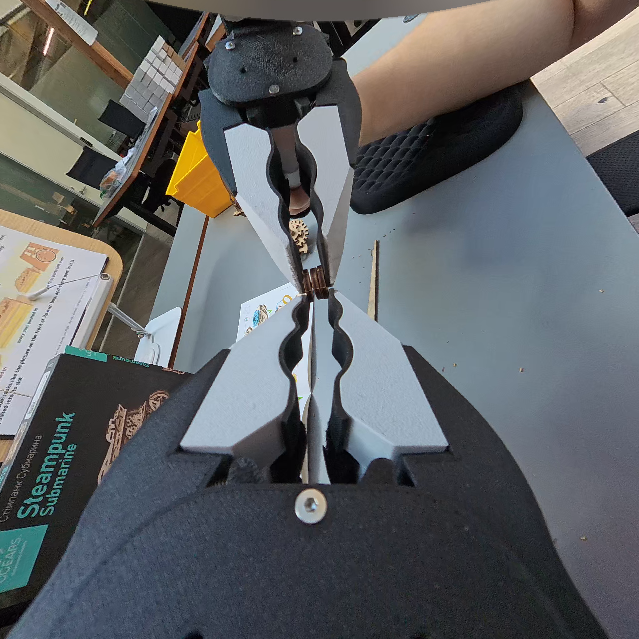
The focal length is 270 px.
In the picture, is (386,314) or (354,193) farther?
(354,193)

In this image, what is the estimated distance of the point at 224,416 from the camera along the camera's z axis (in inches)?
2.80

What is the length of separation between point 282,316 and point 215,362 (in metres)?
0.035

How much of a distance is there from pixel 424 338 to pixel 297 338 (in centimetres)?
16.0

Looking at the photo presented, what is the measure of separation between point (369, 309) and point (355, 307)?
6.21 inches

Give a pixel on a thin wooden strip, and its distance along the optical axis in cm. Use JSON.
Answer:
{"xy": [372, 280], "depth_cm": 28.1}

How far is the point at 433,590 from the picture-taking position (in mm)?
41

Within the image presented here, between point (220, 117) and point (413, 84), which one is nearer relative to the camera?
point (220, 117)

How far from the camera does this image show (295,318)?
112 mm

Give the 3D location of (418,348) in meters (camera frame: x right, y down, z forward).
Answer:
(0.085, 0.025, 0.230)

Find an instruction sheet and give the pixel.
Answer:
[263, 311]

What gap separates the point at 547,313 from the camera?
0.186m

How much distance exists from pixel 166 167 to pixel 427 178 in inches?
121.56

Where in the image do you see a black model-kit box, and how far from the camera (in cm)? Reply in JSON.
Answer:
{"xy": [69, 467], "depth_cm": 25.5}

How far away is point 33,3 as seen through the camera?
2.843 m

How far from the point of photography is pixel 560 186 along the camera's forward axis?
0.209m

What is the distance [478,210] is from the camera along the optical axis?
24.3 cm

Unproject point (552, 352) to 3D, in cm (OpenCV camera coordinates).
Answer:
(15.3, 2.2, 17.6)

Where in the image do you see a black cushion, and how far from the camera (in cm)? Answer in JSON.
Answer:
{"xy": [432, 155], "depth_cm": 27.2}

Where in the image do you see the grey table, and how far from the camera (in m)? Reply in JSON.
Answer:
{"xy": [484, 311], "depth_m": 0.210}

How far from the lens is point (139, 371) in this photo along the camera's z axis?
0.327 meters

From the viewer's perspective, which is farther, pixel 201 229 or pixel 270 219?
pixel 201 229
